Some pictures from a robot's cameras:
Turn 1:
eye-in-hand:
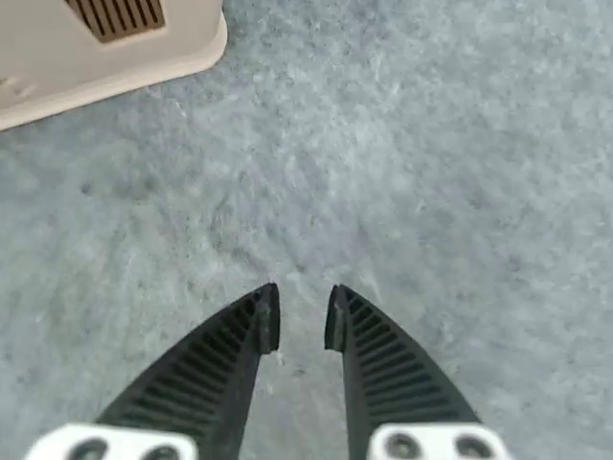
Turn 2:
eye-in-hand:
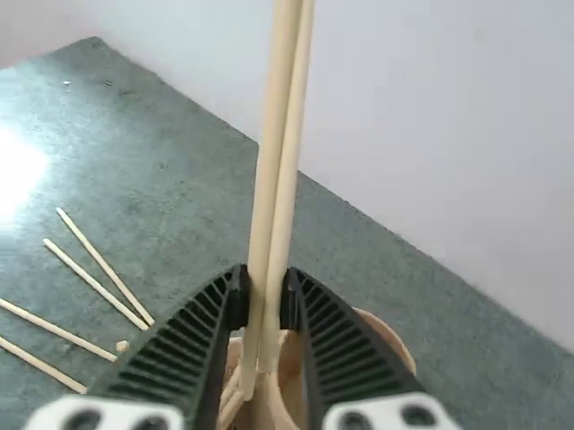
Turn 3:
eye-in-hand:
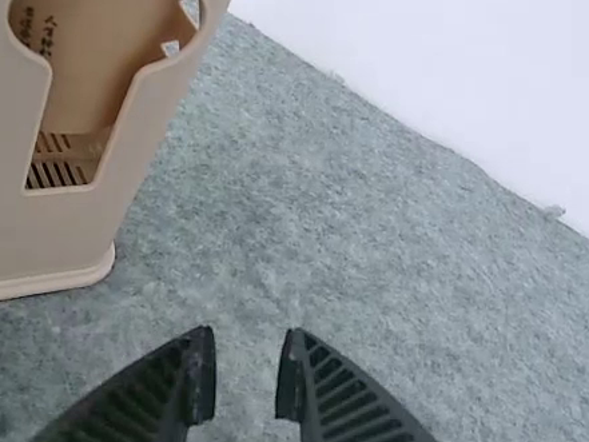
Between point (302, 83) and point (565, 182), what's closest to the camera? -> point (302, 83)
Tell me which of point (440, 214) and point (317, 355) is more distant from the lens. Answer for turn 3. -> point (440, 214)
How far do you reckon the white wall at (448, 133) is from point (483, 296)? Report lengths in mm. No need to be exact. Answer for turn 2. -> approximately 204mm
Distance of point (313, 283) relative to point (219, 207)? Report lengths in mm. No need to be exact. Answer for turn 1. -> approximately 63mm
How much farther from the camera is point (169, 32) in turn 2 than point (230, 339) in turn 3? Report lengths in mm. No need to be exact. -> 320mm
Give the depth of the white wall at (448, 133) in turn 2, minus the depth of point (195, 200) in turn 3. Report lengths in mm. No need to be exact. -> 136mm
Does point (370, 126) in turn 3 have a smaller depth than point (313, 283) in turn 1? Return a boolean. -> false
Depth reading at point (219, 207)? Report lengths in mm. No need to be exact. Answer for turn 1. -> approximately 214mm
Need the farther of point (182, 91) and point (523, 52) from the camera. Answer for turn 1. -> point (523, 52)
